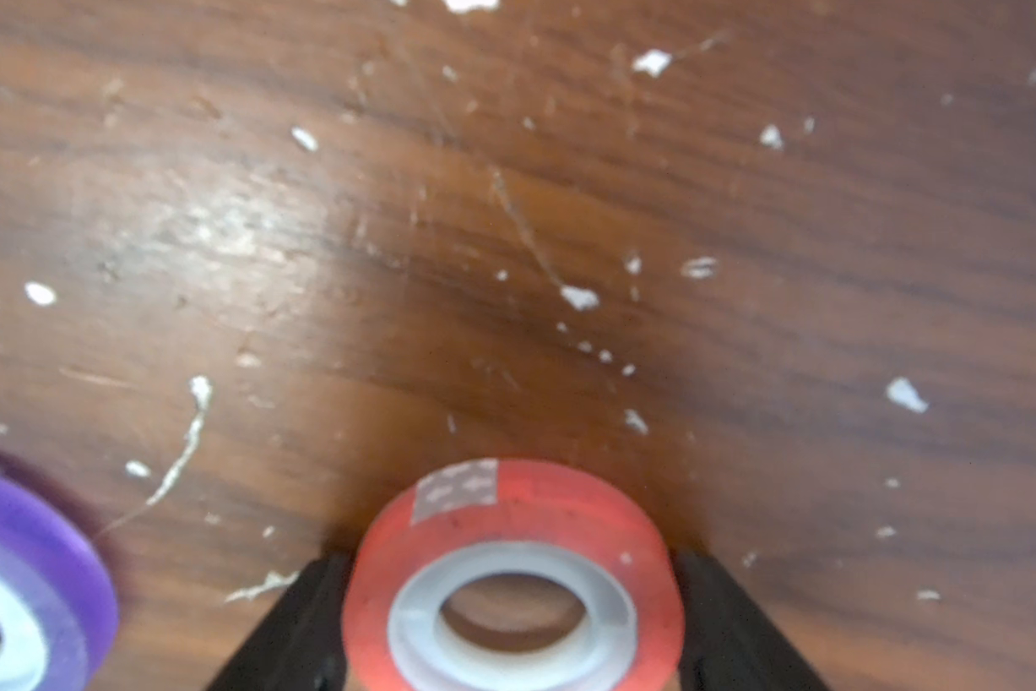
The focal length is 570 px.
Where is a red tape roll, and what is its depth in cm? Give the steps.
Position in the image: (488, 518)
Opposite edges: (345, 604), (681, 604)
Span in pixels = 681 - 345 = 336 px
True span ≈ 5.1 cm
Distance = focal length × true span / span in pixels = 570 × 5.1 / 336 = 8.7 cm
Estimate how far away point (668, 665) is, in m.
0.090
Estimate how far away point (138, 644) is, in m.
0.104
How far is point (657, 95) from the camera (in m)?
0.072
